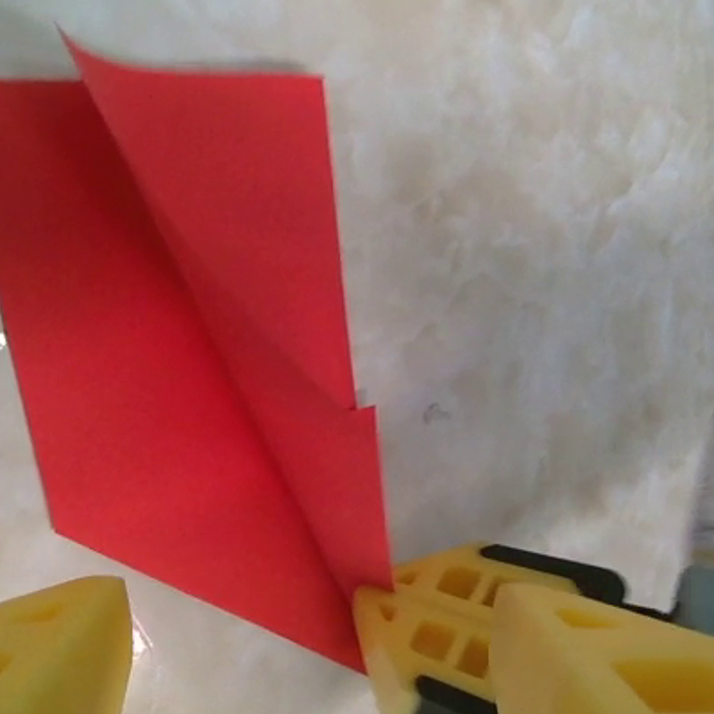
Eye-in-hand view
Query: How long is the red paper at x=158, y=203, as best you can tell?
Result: 135 mm
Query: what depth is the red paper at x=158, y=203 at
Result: 166 mm
